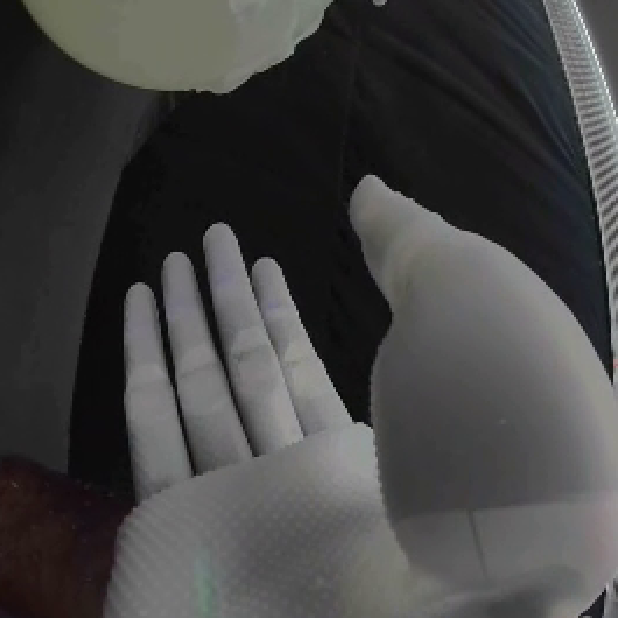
- Is point column 614, row 190 less than 200 cm from the camera? Return JSON.
- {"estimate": true}
- Could you estimate how far point column 472, row 5 is from the camera? (in cm) Return JSON.
- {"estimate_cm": 98.8}
- Using depth, how far is point column 563, row 176 from point column 397, row 24? (in cm) Return JSON.
- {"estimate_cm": 86.9}
